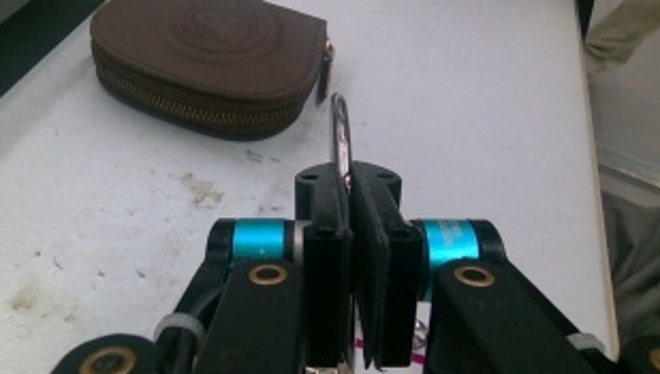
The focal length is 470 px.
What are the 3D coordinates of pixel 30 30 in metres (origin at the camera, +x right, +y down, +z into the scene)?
(-0.142, -0.074, 0.213)

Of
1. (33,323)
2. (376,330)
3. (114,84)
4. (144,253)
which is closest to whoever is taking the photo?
(376,330)

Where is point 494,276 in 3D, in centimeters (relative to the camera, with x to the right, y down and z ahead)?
(2.6, 1.4, 7.5)

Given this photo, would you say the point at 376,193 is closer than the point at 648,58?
Yes

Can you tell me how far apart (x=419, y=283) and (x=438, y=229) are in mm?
11

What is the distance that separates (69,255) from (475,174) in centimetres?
18.4

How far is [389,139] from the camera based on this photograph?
0.237 m

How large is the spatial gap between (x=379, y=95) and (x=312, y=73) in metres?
0.052

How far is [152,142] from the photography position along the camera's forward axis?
207 mm

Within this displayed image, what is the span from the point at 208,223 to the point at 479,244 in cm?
12.6

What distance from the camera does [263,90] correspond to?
0.203 metres

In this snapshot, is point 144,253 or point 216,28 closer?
point 144,253

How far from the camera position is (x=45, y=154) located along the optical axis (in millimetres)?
192

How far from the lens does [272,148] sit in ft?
0.716

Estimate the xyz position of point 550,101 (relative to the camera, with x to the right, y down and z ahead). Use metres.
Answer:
(0.131, -0.051, 0.285)

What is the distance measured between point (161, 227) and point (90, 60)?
4.41 inches

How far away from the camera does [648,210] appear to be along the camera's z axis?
353mm

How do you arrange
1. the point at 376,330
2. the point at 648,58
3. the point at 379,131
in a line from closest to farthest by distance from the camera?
1. the point at 376,330
2. the point at 379,131
3. the point at 648,58

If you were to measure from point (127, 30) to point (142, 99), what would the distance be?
0.033 meters

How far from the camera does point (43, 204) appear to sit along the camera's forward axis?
177 millimetres

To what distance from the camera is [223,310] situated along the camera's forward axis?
2.54 inches

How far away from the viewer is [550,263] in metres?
0.207

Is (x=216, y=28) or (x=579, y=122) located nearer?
(x=216, y=28)
